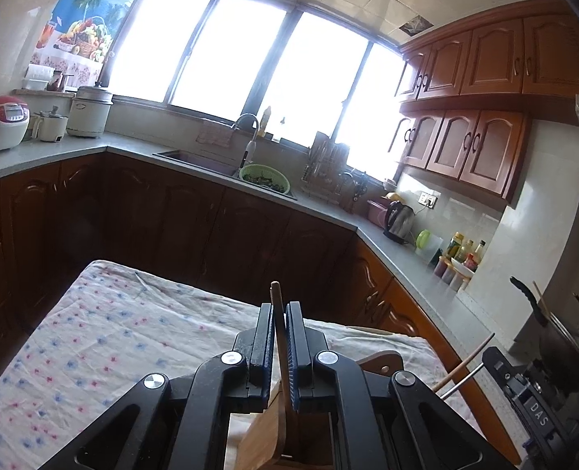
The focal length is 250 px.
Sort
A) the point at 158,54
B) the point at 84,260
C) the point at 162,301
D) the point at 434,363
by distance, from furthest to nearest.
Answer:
1. the point at 158,54
2. the point at 84,260
3. the point at 434,363
4. the point at 162,301

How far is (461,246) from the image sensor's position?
112.8 centimetres

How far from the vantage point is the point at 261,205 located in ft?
4.017

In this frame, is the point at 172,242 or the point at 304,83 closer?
the point at 172,242

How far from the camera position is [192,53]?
1495 millimetres

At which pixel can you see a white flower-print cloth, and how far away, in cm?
[117,345], 24.6 cm

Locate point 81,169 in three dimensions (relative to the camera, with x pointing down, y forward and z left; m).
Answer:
(-0.320, 0.851, 0.963)

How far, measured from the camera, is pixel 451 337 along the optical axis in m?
0.545

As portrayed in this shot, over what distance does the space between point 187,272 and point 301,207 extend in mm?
713

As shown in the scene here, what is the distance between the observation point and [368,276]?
1.075m

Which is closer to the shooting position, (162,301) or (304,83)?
(162,301)

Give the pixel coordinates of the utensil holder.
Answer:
(289, 447)

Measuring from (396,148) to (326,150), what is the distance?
1.807 ft

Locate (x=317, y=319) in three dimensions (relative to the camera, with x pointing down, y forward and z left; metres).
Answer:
(0.484, 1.385, -0.164)

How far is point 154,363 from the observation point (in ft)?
0.830

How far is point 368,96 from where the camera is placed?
5.805ft

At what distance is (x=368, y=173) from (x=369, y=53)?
1056 mm

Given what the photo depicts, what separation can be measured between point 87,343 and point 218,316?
0.217 metres

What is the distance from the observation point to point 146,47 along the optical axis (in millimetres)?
1383
